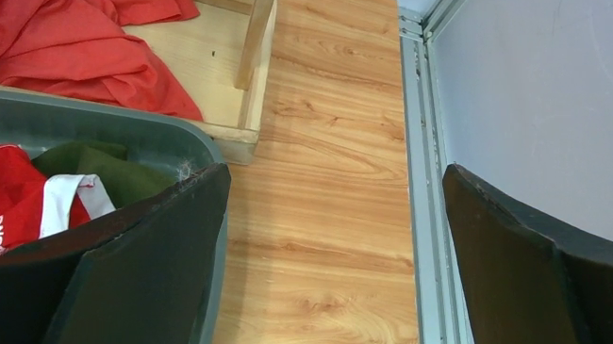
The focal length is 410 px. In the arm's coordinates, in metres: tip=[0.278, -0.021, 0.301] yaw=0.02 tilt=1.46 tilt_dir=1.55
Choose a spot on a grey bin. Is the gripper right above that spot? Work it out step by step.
Grey bin: at (29, 121)
Going straight down, the gripper lands at: (230, 304)
Error right in the image ≈ -0.201 m
Error up in the image ≈ 0.132 m
Image right, in the arm's axes = (cos(yaw), sin(yaw)) = (cos(0.02), sin(0.02)) = (1.000, 0.020)
Image up, in the arm's axes = (-sin(yaw), cos(yaw)) = (-0.020, 1.000)
Move = error right × image right + error up × image up = -0.201 × (1.000, 0.020) + 0.132 × (-0.020, 1.000) = (-0.204, 0.128) m
New position = tip + move = (0.278, -0.021) + (-0.204, 0.128) = (0.074, 0.107) m
Distance to move = √((-0.204)² + 0.128²) = 0.241 m
Lined up (within 0.02 m)? 0.241 ≥ 0.02, so no
